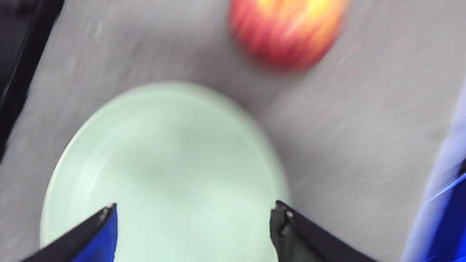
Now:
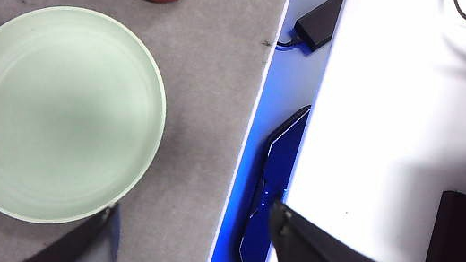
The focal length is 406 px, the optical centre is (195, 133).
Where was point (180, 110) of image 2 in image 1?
hidden
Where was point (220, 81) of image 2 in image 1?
[374, 185]
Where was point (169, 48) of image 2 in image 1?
[297, 135]
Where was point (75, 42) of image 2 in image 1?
[179, 126]
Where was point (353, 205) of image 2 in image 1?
out of view
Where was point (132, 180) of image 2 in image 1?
out of view
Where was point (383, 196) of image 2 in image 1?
out of view
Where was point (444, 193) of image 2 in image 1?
out of view
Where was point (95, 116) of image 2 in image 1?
[200, 221]
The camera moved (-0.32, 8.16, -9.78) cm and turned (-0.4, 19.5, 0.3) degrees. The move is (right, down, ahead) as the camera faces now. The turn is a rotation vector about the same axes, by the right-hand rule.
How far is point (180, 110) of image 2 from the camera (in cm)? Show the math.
In image 1: hidden, so can't triangulate
Depth by eye ≈ 38.6 cm
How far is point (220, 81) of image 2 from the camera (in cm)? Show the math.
In image 1: (374, 185)
Lens distortion: small
Without the rotation = (374, 185) rotated by (0.4, -19.5, -0.3) degrees = (226, 177)
Parallax in y = 177 - 81 = 96 px
Pixels from centre = 177 - 133 = 44 px
Depth = (focal length · move down - pixels from centre · move ahead) / parallax = (406 · 8.16 - 44 · (-9.78)) / 96 = (3312.96 - (-430.32)) / 96 = 3743.28 / 96 = 39.0 cm
